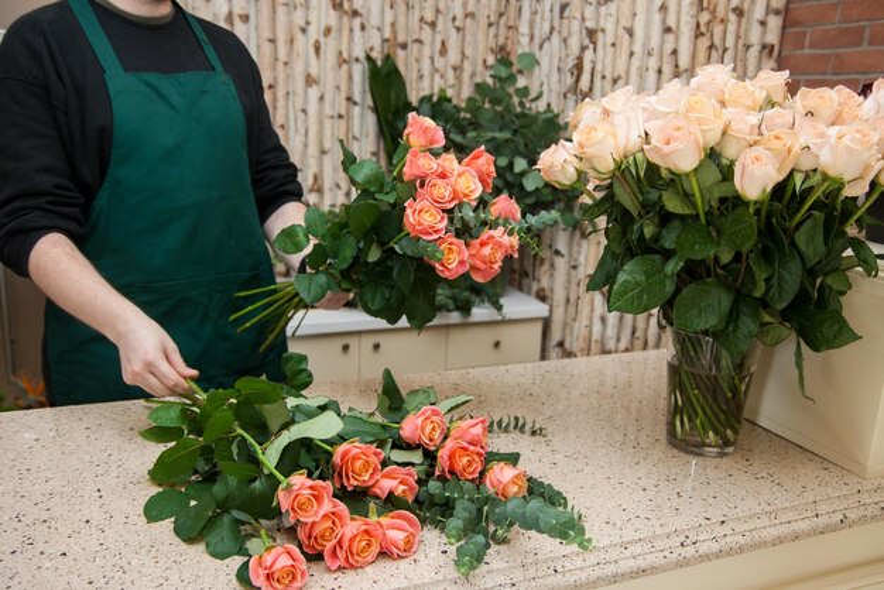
I'm curious how wide the bouquet wrapped in foliage at (401, 235) is. (in metres) Tell me briefly.
Answer: 0.28 metres, roughly.
From the camera, how far is the white cabinet at (421, 347) in metres? Tell me briefly.
Answer: Depth: 3.34 metres.
How far is the cabinet drawer at (493, 343) from where the picture was taken in metres? Tell me briefly.
Answer: About 3.45 metres from the camera.
The glass vase at (705, 393) — how wide is it in reality in metres? Tell me briefly.
Answer: About 0.12 metres across.
Please tell me how long the bouquet wrapped in foliage at (401, 235) is. (in metres) Tell me briefly.
Answer: Approximately 0.43 metres.
